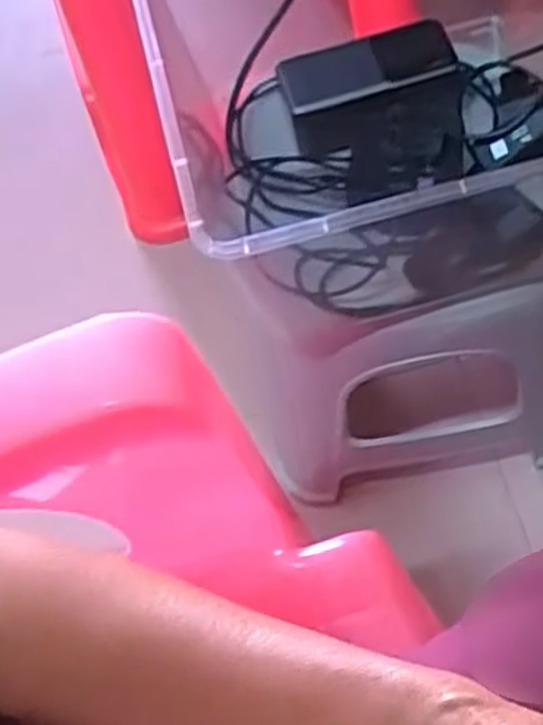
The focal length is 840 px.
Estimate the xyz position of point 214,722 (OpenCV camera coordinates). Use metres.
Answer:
(-0.020, 0.128, 0.293)

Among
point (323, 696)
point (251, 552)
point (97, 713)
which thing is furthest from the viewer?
point (251, 552)

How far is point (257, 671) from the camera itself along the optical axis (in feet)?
0.95

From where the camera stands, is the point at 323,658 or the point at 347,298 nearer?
the point at 323,658

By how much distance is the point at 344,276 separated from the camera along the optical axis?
60.1 centimetres

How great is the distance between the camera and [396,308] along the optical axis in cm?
59.9

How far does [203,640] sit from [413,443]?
0.51 meters

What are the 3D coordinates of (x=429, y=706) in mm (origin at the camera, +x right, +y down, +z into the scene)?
(51, 113, 262)

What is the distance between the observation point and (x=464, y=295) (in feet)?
1.96

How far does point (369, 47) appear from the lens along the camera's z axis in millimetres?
664

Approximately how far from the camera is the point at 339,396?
0.70 metres

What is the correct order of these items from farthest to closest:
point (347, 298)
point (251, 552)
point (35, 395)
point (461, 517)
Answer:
point (461, 517) > point (347, 298) > point (251, 552) > point (35, 395)

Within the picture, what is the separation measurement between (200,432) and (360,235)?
10.99 inches

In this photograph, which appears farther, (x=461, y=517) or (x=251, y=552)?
(x=461, y=517)

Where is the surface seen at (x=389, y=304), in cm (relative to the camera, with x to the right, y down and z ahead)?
(8.6, -4.1, 60.2)

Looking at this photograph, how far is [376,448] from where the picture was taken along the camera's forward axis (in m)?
0.78

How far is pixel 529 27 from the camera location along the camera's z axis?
0.74 meters

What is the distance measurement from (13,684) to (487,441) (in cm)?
54.8

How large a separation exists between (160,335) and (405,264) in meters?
0.26

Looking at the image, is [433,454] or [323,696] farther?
[433,454]

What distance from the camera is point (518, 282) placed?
60.8 centimetres

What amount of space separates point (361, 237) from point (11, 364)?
0.31 m

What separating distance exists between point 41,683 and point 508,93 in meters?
0.55
